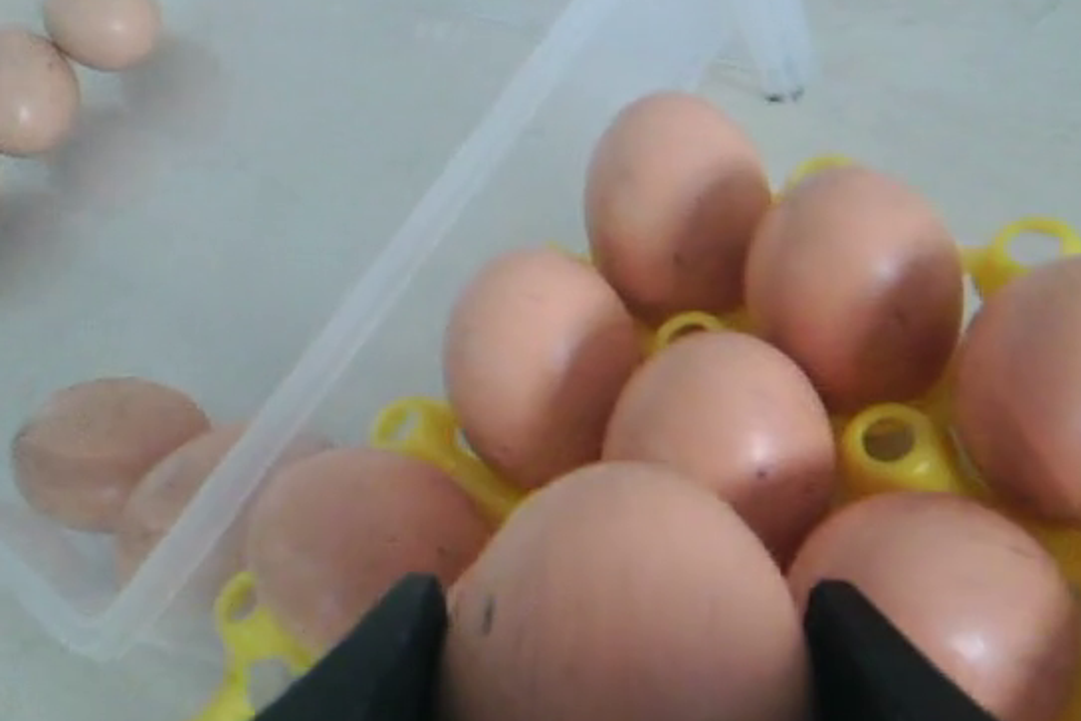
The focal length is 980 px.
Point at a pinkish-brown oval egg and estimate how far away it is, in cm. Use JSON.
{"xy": [723, 409], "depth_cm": 16.1}
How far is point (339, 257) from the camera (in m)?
0.324
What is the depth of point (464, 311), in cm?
19.4
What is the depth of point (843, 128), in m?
0.285
